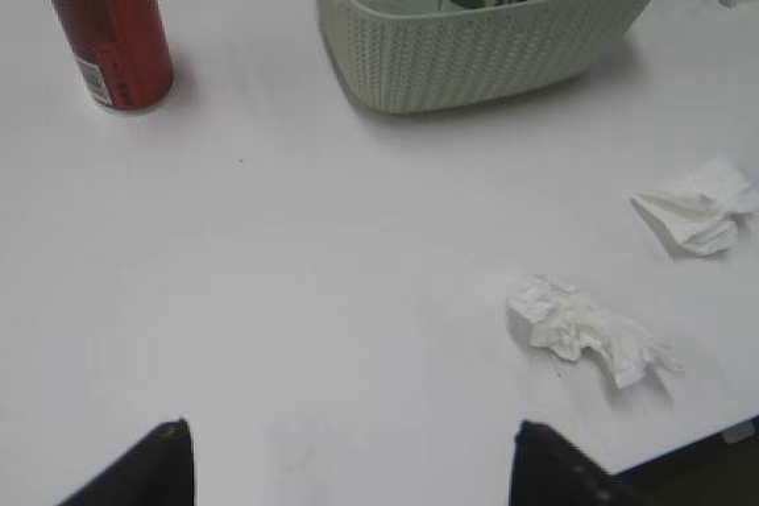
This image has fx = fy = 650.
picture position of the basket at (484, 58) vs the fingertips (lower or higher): Higher
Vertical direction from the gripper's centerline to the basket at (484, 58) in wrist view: Up
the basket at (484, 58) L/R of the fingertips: Right
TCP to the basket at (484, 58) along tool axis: 0.302 m
